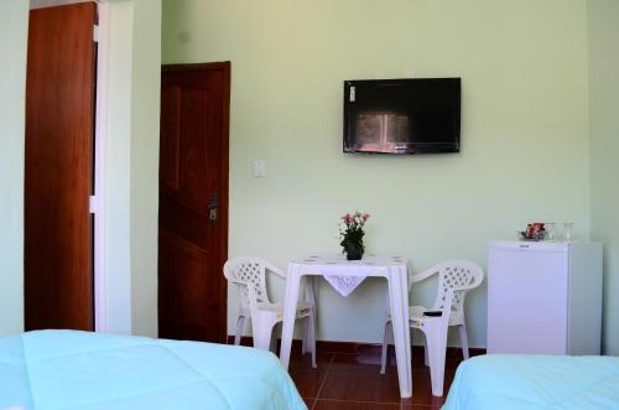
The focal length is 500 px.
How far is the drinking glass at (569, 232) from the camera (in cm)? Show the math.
Opposite edges: (568, 221), (568, 241)
Real span ≈ 11.8 cm
Apparent span = 241 - 221 = 20 px
Depth = focal length * real span / apparent span = 500 * 11.8 / 20 = 295.0 cm
